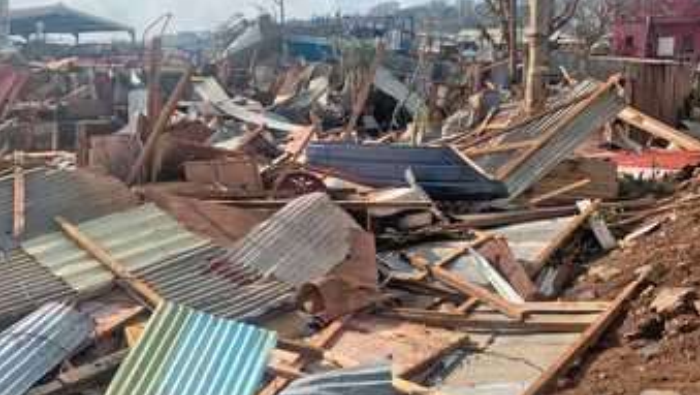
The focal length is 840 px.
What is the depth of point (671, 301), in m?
5.602
